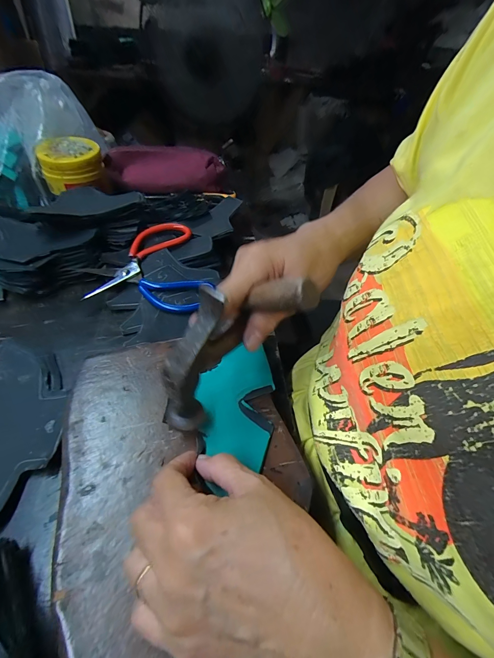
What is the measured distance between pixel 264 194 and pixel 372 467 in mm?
1996

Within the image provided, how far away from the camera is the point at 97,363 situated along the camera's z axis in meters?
0.296

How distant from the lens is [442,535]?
133mm

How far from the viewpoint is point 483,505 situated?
0.399 feet

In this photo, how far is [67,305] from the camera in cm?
37.8

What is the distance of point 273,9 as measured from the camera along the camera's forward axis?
143.8 cm

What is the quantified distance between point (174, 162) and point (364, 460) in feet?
1.926

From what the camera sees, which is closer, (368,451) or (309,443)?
(368,451)

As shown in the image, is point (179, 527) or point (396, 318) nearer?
point (179, 527)

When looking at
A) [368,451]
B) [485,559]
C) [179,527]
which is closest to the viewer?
[485,559]

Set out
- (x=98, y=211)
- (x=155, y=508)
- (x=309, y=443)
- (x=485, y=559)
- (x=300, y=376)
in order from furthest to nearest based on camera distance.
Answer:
(x=98, y=211) → (x=300, y=376) → (x=309, y=443) → (x=155, y=508) → (x=485, y=559)

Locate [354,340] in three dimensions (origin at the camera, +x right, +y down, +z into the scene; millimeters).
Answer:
(76, 8, 211)

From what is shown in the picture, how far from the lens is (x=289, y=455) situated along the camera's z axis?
23.7 cm

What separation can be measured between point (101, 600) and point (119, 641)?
23 millimetres

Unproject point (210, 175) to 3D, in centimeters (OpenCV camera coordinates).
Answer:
(-7.2, -30.3, 58.4)

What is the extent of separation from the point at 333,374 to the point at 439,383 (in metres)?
0.092

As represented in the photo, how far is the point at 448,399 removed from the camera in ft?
0.471

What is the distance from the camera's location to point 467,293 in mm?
148

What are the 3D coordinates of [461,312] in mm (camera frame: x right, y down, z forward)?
(107, -8, 149)

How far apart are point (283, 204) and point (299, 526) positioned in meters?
2.081

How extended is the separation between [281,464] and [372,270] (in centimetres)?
16.1

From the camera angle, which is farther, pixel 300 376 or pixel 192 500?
pixel 300 376

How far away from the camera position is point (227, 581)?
13.7cm
